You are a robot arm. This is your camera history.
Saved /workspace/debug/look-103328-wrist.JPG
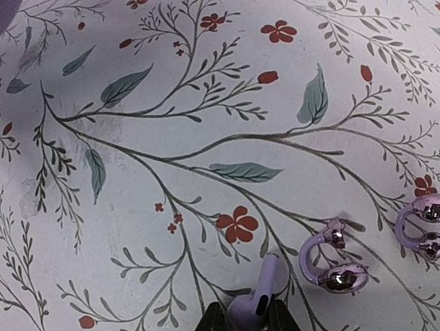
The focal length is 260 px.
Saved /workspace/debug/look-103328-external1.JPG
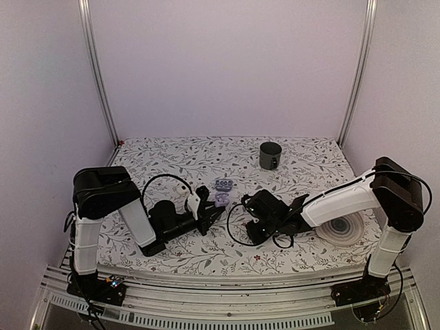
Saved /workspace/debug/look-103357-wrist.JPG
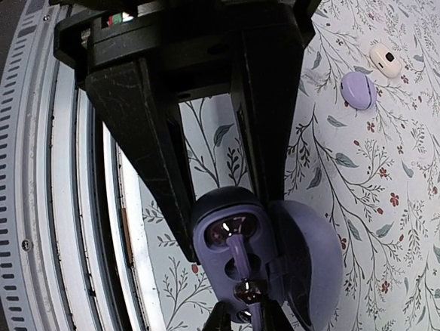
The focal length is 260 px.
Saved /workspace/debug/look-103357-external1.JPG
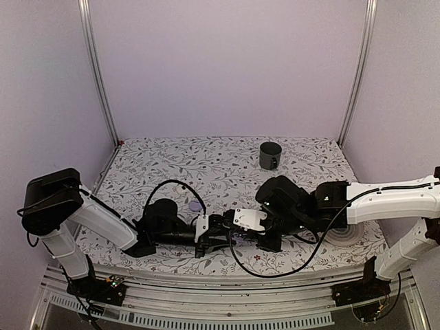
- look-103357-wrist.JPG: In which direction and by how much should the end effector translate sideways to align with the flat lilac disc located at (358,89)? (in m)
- 0.137m right.
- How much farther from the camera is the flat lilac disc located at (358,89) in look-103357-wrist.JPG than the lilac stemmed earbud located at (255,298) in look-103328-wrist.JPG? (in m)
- 0.177m.
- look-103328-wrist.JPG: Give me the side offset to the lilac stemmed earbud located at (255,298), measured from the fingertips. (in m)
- 0.003m right.
